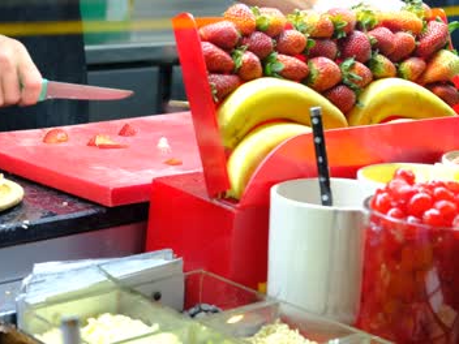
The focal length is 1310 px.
### Is it the case that the knife is closer to the camera than the banana bunch near column 266, row 123? Yes or no?
no

### Is it the case that the white plastic container near column 317, row 246 is closer to the camera than the surface at column 325, row 85? Yes or no?
yes

### Depth reading at the clear plastic container near column 217, row 292?
Maybe 130 centimeters.

### If I drew a straight line from the white plastic container near column 317, row 246 to the banana bunch near column 266, row 123, how long would it be?
approx 20 centimeters

### Is the surface at column 131, row 188 less than 80 centimeters away from where the picture was taken? Yes or no?
no

### What's the camera's distance to the surface at column 273, row 18?
The depth is 140 centimeters.

### Calculate the distance from the knife near column 72, row 91 to the clear plastic container near column 217, row 292.
Just about 50 centimeters.

